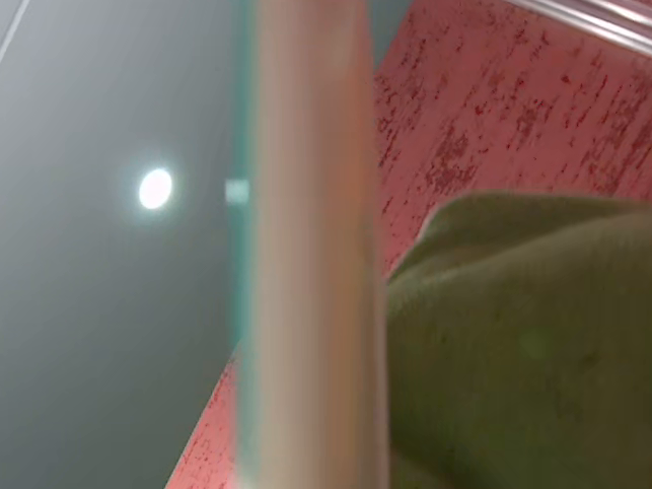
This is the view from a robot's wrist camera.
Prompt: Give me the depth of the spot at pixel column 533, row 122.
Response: 77.0 cm from the camera.

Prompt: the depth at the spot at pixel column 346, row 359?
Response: Roughly 6.1 cm.

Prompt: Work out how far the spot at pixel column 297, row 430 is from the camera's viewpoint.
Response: 5.8 cm, roughly.

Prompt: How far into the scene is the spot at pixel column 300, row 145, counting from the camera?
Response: Its depth is about 6.0 cm.

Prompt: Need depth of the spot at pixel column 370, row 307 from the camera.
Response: Close to 6.7 cm.

